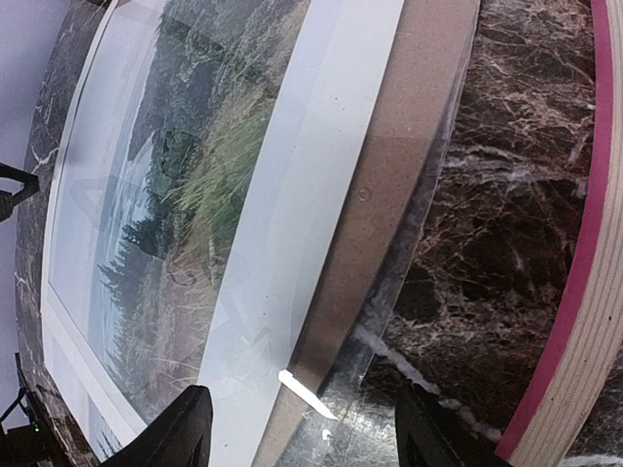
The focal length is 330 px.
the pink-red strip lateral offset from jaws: 6.6 centimetres to the right
